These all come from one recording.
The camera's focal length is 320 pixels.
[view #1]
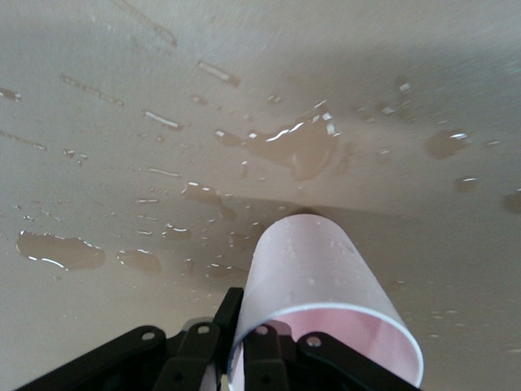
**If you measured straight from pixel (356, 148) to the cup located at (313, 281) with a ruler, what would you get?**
9.2 centimeters

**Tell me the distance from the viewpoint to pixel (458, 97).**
15.9 centimeters

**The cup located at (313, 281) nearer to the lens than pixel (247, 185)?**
yep

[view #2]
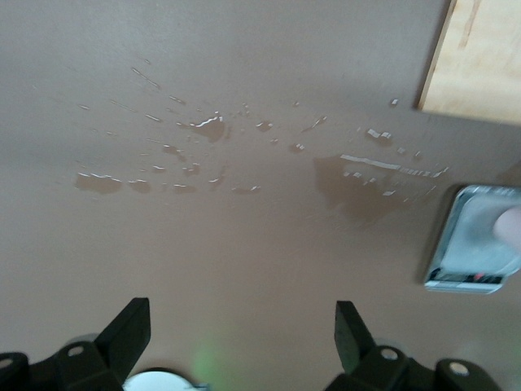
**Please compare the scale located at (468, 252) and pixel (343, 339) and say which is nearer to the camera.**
pixel (343, 339)

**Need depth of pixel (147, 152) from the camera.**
47.2 centimeters

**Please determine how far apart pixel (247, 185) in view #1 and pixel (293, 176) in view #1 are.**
2.9 centimeters

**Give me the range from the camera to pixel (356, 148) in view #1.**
17.8 centimeters

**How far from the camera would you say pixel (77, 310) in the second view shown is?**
58.9 centimeters

